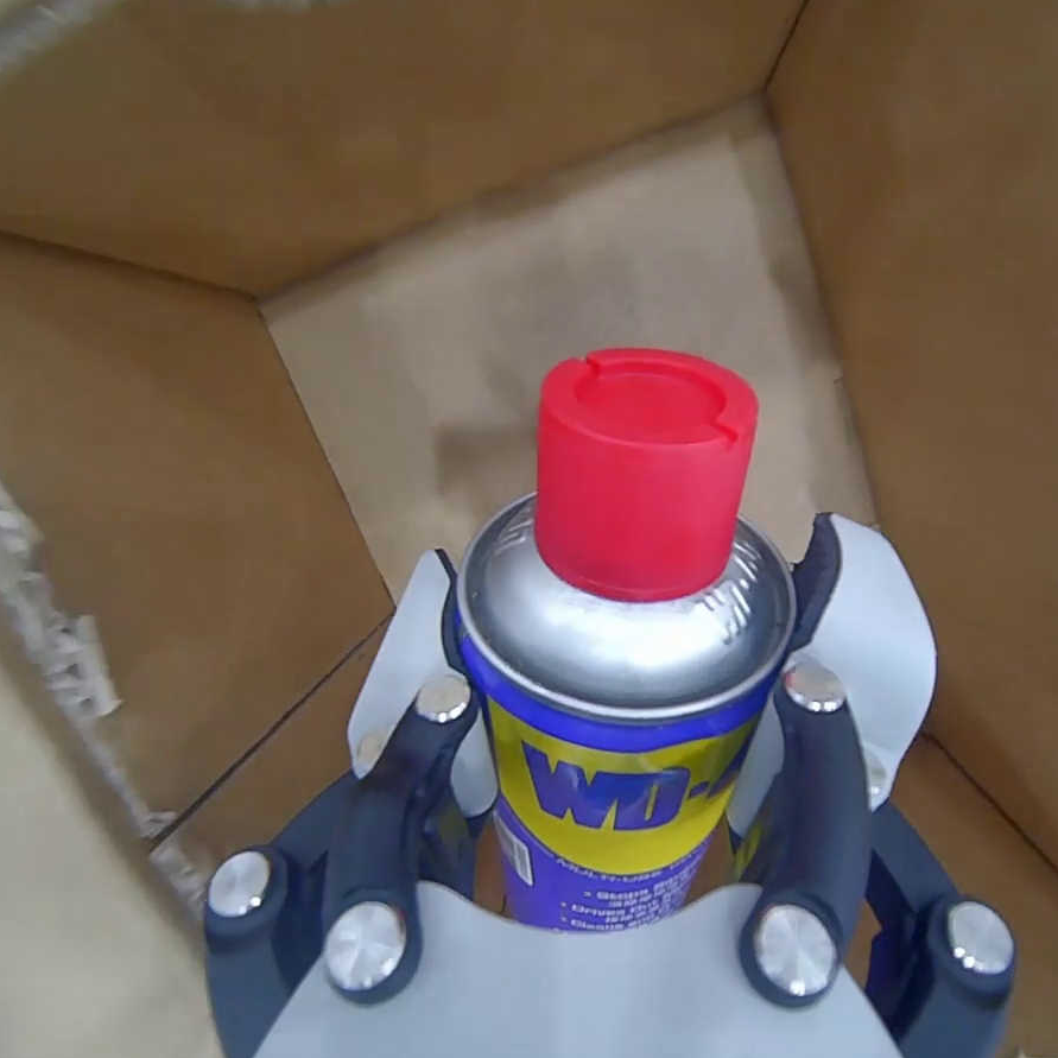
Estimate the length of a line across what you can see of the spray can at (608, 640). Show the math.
True size ≈ 5.5 cm
Endpoints: (468, 666), (793, 606)
Size in the image = √((793 - 468)² + (666 - 606)²) = 330 px
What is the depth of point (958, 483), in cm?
17.5
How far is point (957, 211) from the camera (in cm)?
12.9
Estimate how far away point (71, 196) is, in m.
0.130
